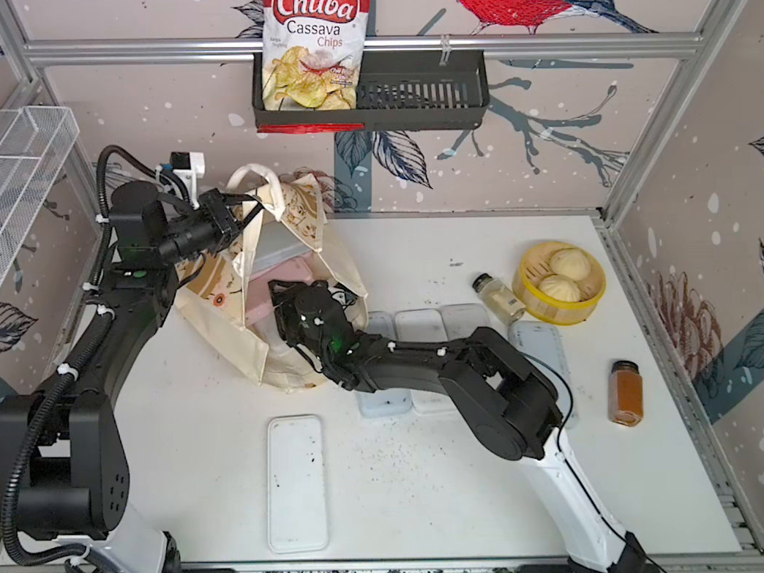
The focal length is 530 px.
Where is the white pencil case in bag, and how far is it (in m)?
(295, 443), 0.868 m
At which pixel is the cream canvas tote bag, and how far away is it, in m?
(214, 287), 0.881 m
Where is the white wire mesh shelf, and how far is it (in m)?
(19, 175), 0.871 m
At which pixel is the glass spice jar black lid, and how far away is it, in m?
(497, 297), 1.041 m
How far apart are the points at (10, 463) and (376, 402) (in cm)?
57.6
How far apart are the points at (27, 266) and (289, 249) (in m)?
0.478
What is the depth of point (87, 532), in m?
0.465
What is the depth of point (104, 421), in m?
0.455
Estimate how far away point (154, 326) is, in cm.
62.9
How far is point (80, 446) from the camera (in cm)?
45.0
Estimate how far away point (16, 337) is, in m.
0.956
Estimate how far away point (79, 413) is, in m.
0.452
